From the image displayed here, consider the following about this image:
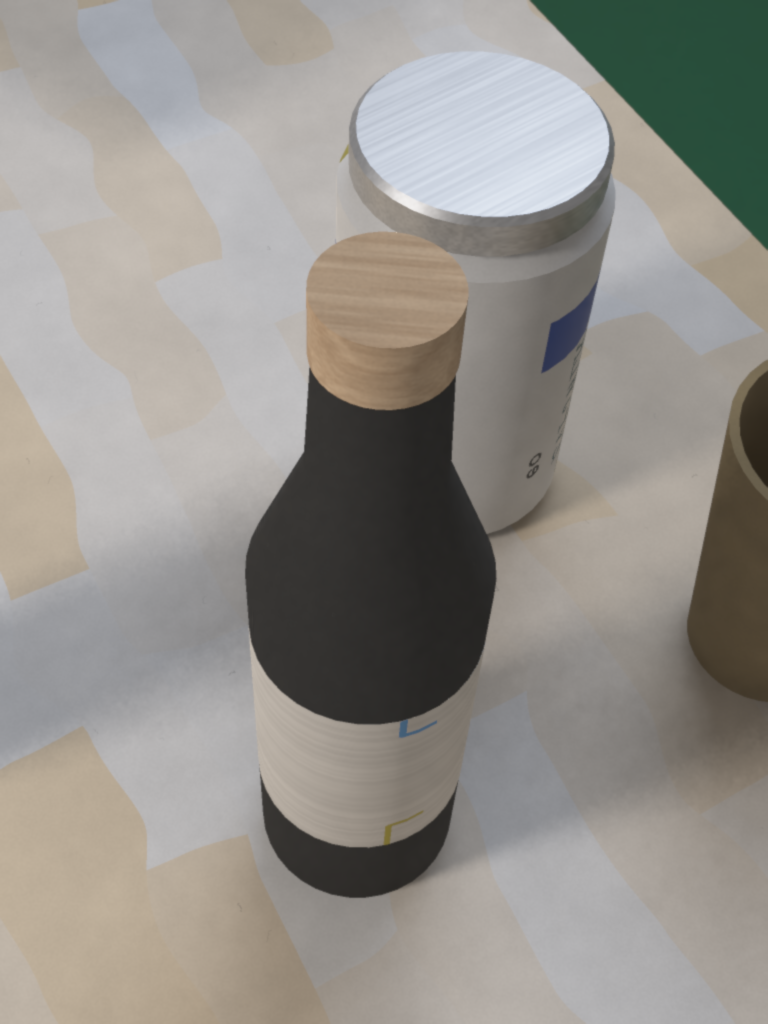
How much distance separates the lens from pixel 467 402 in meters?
0.438

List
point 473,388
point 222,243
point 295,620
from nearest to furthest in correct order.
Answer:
1. point 295,620
2. point 473,388
3. point 222,243

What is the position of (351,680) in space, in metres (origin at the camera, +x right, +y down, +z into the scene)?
(-0.007, 0.038, 0.316)

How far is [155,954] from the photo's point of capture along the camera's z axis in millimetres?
414

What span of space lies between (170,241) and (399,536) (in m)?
0.334

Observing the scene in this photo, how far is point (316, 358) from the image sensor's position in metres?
0.261

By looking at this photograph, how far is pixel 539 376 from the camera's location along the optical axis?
0.438 m

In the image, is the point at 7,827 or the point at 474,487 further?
the point at 474,487

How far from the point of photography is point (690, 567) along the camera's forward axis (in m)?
0.503

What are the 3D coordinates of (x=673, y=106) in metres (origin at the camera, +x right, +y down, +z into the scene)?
(0.410, -0.575, 1.976)

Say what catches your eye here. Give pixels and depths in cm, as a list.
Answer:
- bottle (370, 579): 29.9 cm

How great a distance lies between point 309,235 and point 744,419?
0.793 feet

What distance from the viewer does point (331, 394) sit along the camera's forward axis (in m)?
0.265

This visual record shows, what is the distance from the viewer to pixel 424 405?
26.5cm

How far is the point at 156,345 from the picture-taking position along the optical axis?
1.823ft

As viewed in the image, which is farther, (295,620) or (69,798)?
(69,798)

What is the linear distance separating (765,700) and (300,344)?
226mm

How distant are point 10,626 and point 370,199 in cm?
19.6
